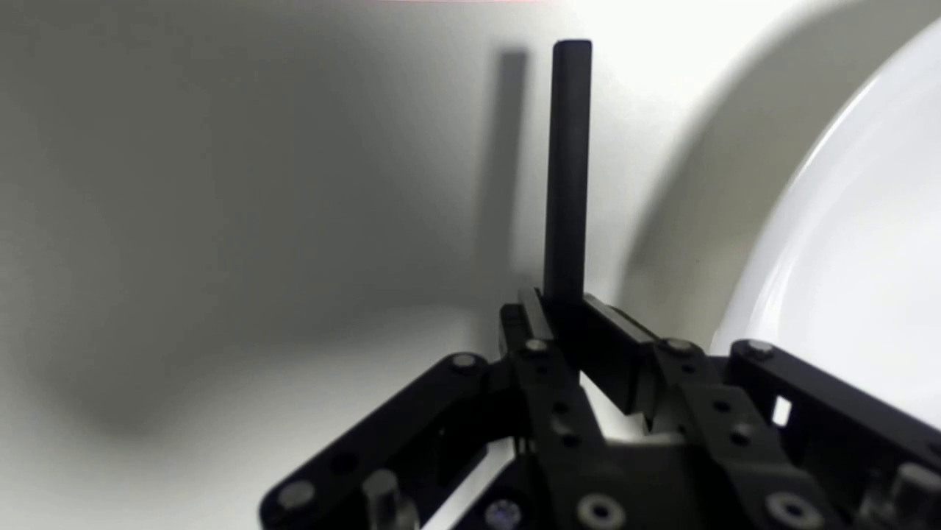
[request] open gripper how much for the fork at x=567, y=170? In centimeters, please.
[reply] 1.1 cm
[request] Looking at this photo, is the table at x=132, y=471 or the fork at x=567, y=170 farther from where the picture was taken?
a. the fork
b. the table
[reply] b
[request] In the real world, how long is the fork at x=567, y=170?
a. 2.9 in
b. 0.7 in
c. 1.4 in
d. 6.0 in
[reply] a
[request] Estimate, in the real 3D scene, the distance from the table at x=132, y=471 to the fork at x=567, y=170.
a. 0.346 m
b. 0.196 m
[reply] b
